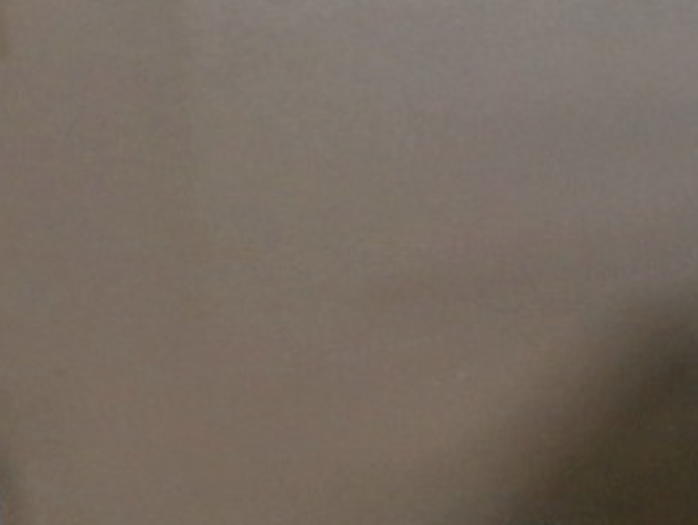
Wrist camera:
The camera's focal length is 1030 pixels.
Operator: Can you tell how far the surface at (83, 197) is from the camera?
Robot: 50.6 centimeters.
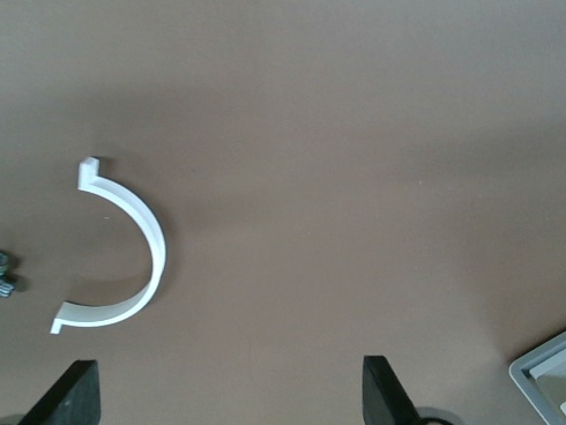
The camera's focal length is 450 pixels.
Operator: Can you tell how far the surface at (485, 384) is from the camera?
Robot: 55.0 centimeters.
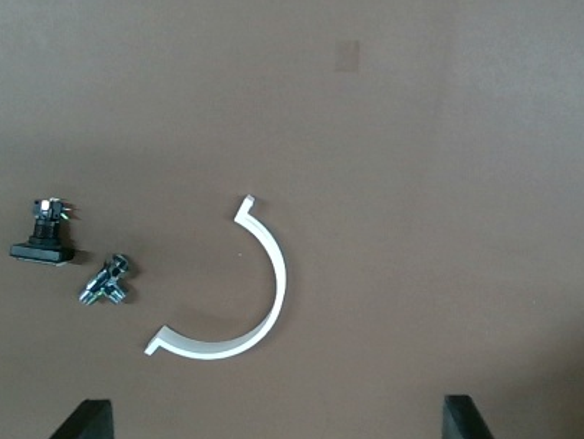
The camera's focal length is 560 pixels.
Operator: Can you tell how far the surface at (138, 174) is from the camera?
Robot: 56.3 centimeters.
